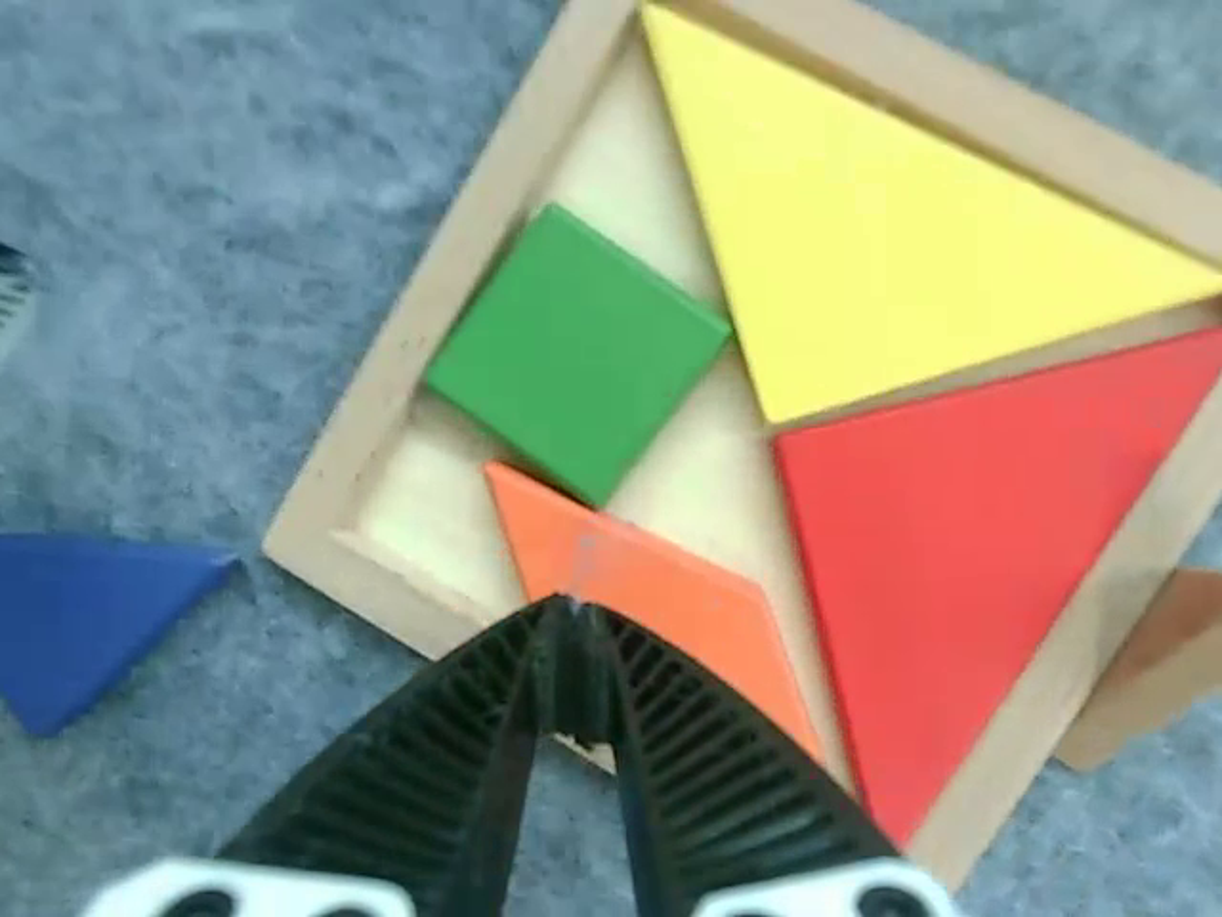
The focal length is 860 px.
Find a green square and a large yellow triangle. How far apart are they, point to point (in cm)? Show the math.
Green square: pixel (573, 350), depth ~ 13.2 cm
Large yellow triangle: pixel (879, 230), depth ~ 12.7 cm
Difference in the image plane ~ 4.8 cm
Depth difference = 13.2 - 12.7 = 0.5 cm
Distance = sqrt(difference in the image plane**2 + depth difference**2) = sqrt(4.8**2 + 0.5**2) = 4.8 cm
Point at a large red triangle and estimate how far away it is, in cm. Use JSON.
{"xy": [955, 554], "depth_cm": 12.7}
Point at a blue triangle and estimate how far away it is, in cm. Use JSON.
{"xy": [84, 612], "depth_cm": 14.4}
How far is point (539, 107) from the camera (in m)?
0.134
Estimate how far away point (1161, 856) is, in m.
0.133
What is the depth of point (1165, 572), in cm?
12.3
